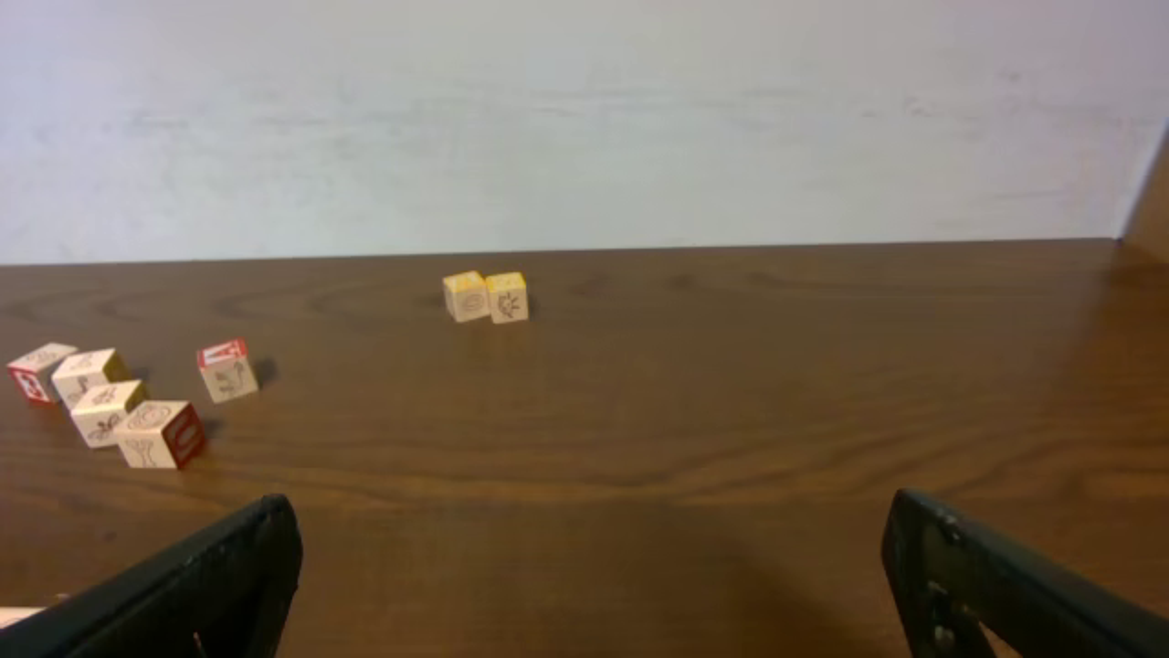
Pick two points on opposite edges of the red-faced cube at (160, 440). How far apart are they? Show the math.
Physical span ≈ 3.9 cm
Opposite edges: (160, 401), (160, 466)
Span in pixels = 466 - 401 = 65 px
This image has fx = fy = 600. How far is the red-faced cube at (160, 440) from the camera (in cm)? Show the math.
Depth = focal length * physical span / span in pixels = 600 * 3.9 / 65 = 36.0 cm
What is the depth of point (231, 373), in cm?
40.2
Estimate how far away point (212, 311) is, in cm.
52.4
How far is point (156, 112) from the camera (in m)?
0.545
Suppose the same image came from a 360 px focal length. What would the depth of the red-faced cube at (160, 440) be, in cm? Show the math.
Depth = focal length * physical span / span in pixels = 360 * 3.9 / 65 = 21.6 cm
